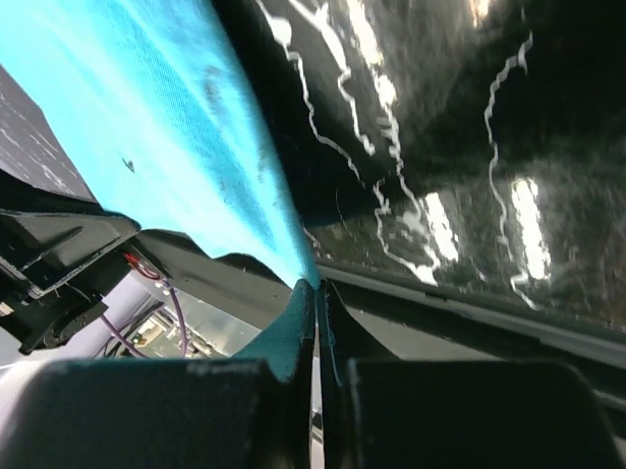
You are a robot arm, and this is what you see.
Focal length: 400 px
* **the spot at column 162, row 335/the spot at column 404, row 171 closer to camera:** the spot at column 404, row 171
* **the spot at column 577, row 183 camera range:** 0.084 m
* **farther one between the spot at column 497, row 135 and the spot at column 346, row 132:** the spot at column 346, row 132
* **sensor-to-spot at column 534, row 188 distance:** 0.092 m
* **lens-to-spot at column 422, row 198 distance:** 0.118 m
